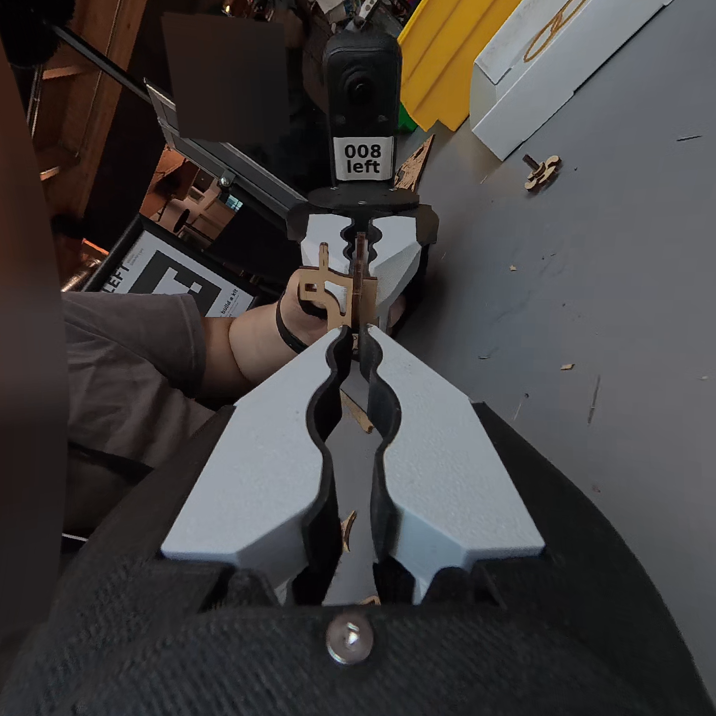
> Any idea how far the bracket at pixel [322, 292] is from the surface at [615, 456]? (in inches)
4.3 inches
> distance camera the surface at [124, 138]
(in inches)
193.9 inches
> Which has the larger distance to the camera, the bracket at pixel [322, 292] or the surface at [525, 349]?
the surface at [525, 349]
> The white box at pixel [600, 18] is how far from the camera? (in inches)
9.1 inches
> What's the camera depth reading for the surface at [443, 650]? (in inches)
1.9 inches
